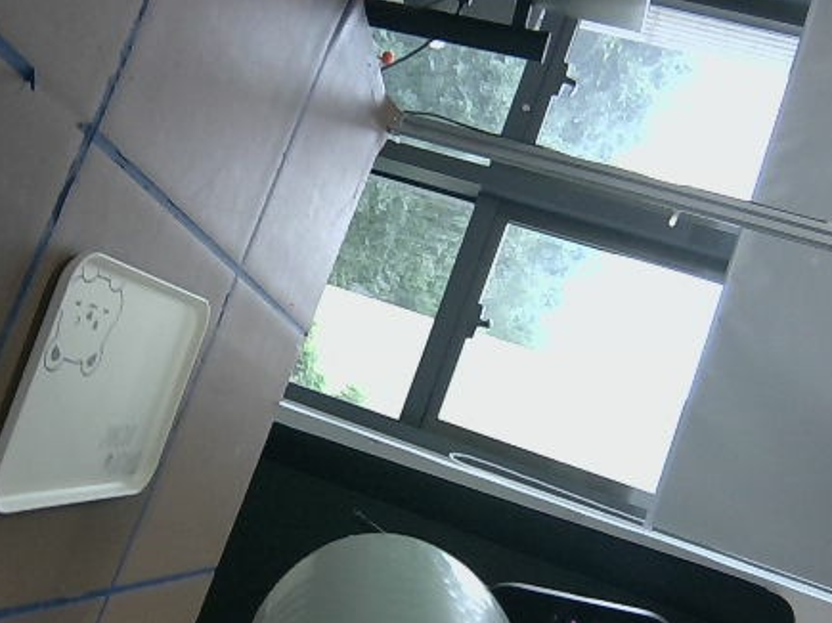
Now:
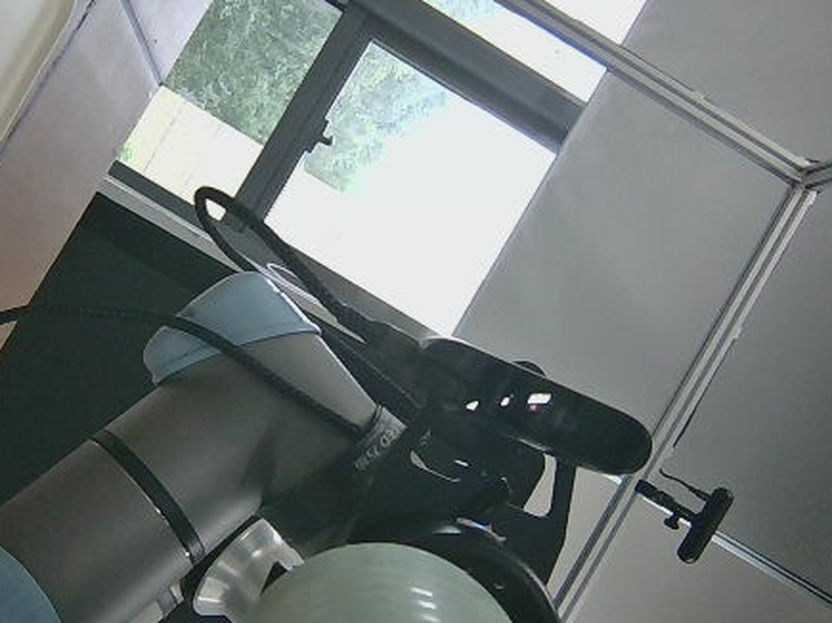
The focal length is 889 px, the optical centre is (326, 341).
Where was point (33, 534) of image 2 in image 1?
out of view
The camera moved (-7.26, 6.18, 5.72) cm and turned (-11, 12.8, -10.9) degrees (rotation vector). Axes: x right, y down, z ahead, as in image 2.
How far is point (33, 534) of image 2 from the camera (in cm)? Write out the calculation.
In image 1: out of view, so can't triangulate
Depth ≈ 40.4 cm
